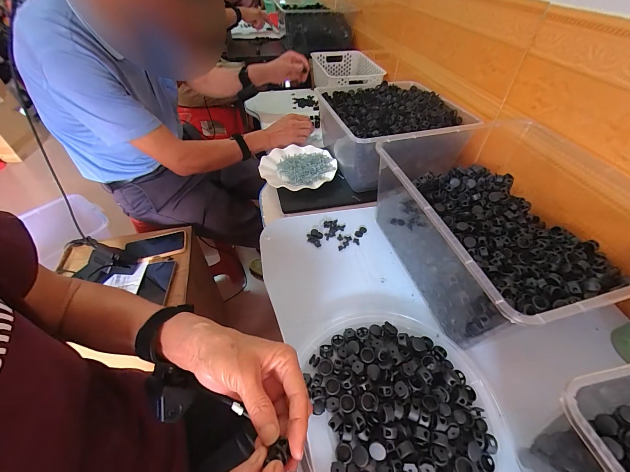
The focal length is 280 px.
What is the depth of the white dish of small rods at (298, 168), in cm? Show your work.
Edges: (258, 168), (337, 168)
True size ~ 19.4 cm
Apparent size = 337 - 258 = 79 px
Distance from the camera = focal length * true size / apparent size = 280 * 19.4 / 79 = 68.8 cm
